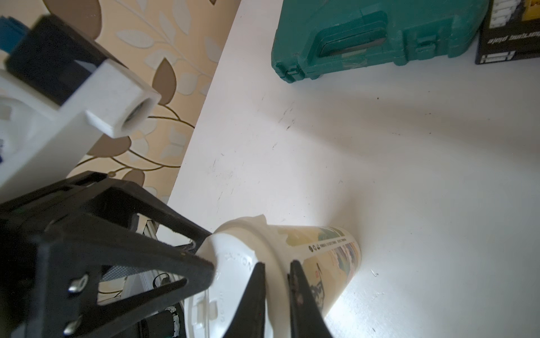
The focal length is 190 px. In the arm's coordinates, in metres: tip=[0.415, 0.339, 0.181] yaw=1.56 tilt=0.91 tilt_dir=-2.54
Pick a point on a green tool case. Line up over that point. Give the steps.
Green tool case: at (332, 35)
Going straight down, the gripper lands at: (306, 261)
Gap right in the picture ≈ -0.004 m
Gap up in the picture ≈ 0.252 m
Picture right, in the arm's axes = (cos(yaw), sin(yaw)) = (cos(1.56), sin(1.56)) = (0.011, 1.000)
Picture up, in the arm's axes = (-sin(yaw), cos(yaw)) = (-1.000, 0.011)
Move = gap right × picture right + gap up × picture up = -0.004 × (0.011, 1.000) + 0.252 × (-1.000, 0.011) = (-0.252, -0.001) m
New position = tip + move = (0.415, 0.339) + (-0.252, -0.001) = (0.163, 0.338) m
Length of the move = √((-0.252)² + (-0.001)²) = 0.252 m
Lined up before moving (within 0.02 m)? 0.252 ≥ 0.02, so no
